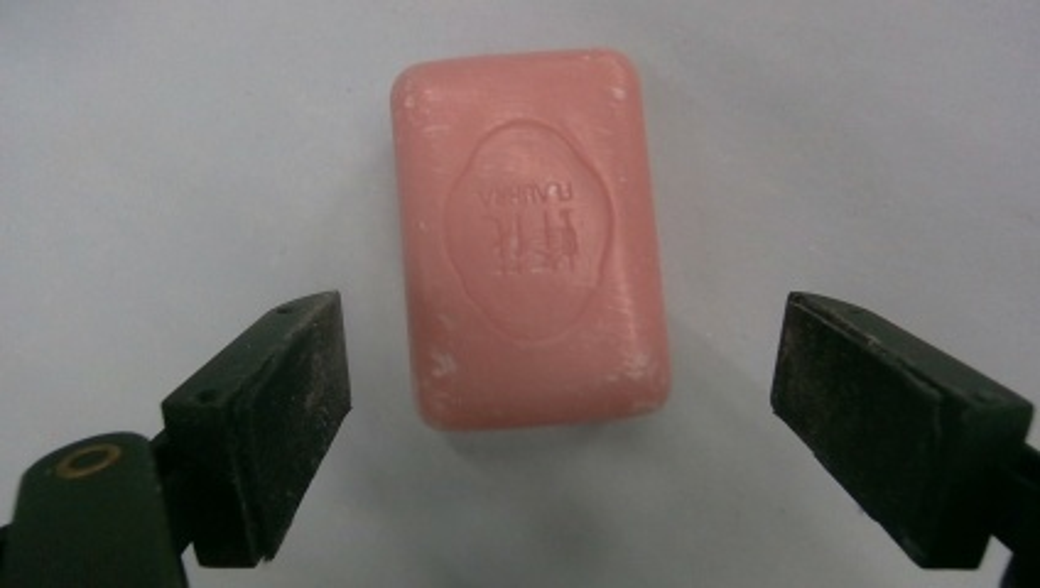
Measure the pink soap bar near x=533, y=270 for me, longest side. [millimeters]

74

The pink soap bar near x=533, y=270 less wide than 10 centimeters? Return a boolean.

true

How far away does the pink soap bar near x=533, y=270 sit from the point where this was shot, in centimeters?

10.4

